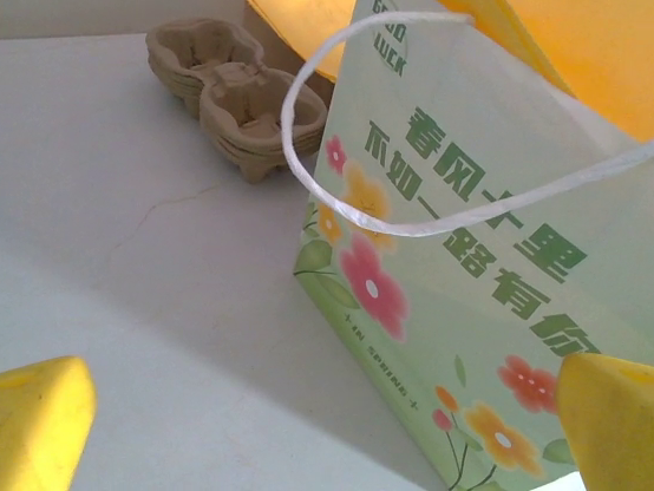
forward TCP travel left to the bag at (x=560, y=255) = 69 millimeters.
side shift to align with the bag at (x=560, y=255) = Right: 83 millimeters.
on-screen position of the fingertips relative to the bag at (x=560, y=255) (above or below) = Below.
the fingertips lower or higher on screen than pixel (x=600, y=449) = Higher.
